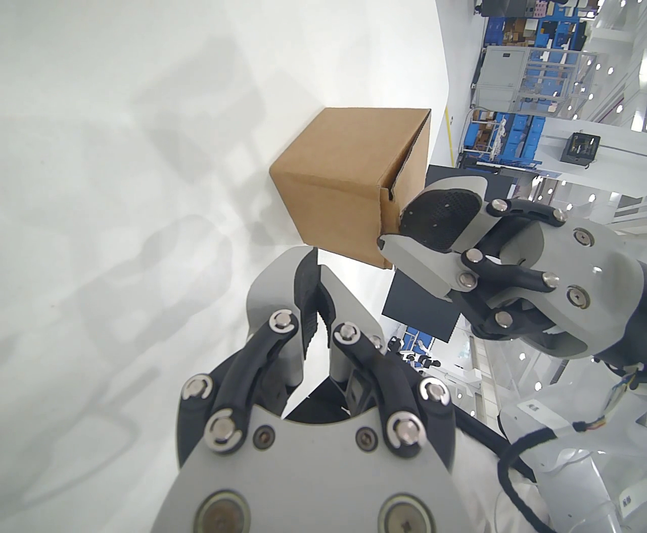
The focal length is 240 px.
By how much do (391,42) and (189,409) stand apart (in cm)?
35.6

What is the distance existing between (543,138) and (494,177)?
24.508 feet

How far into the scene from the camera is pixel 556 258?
0.123 metres

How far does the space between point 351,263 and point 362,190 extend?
0.221 meters

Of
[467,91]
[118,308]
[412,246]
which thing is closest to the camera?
[118,308]

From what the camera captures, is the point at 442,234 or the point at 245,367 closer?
the point at 245,367

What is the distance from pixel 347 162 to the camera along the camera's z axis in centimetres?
14.9

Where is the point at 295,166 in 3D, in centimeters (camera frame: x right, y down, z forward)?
(-1.3, -6.9, 16.0)

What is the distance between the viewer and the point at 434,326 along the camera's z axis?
1.090 meters

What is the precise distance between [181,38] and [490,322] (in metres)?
0.199

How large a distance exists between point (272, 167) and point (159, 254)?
9.3 centimetres

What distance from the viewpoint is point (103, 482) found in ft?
0.420

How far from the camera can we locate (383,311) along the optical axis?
3.958 ft

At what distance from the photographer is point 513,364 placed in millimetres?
5457

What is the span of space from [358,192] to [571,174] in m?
8.534

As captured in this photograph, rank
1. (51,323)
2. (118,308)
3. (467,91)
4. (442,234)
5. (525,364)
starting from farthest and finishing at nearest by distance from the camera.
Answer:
(525,364) → (467,91) → (442,234) → (118,308) → (51,323)

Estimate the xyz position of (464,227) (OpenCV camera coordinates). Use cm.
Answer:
(9.5, -2.7, 15.1)

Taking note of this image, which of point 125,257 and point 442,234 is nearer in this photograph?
point 125,257

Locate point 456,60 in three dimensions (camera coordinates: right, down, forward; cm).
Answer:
(186.1, -275.9, 296.7)

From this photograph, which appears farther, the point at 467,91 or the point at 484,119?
the point at 484,119

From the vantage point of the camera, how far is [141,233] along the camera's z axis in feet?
0.369

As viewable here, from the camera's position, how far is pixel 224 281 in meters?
0.166

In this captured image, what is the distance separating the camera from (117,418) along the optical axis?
0.127 metres
